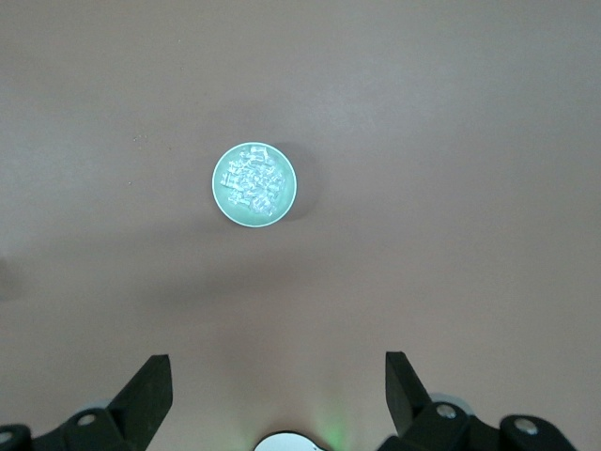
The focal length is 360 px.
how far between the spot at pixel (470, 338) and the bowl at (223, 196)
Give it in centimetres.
It comes to 52.5 cm.
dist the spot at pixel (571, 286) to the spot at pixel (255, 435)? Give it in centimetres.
Close to 67.2 cm.
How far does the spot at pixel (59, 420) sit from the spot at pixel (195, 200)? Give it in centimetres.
~54.7 cm
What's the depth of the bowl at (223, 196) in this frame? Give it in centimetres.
Its depth is about 59.9 cm.
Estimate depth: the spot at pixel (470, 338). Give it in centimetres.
Looks like 68.5 cm.
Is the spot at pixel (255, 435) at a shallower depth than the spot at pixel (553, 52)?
No
